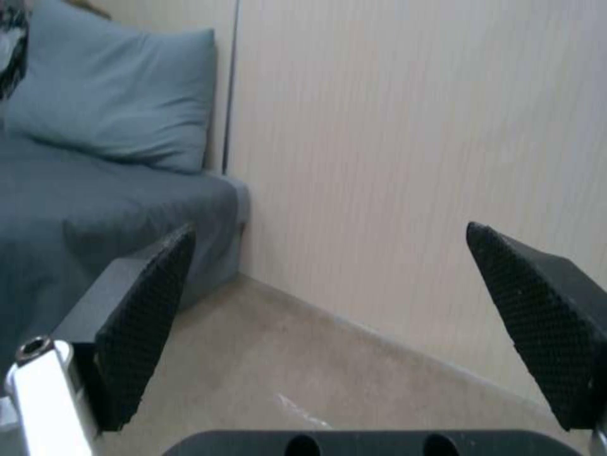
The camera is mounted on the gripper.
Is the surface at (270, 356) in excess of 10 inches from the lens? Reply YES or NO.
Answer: YES.
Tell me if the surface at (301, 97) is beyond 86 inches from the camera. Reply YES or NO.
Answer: NO.
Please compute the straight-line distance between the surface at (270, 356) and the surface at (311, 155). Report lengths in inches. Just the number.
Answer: 21.0
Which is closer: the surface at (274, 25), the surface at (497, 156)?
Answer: surface at (497, 156)
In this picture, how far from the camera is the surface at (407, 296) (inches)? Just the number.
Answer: 41.2
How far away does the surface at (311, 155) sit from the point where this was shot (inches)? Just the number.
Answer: 43.4
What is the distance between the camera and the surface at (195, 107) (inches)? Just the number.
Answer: 44.5
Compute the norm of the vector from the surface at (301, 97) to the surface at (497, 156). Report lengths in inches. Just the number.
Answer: 25.1
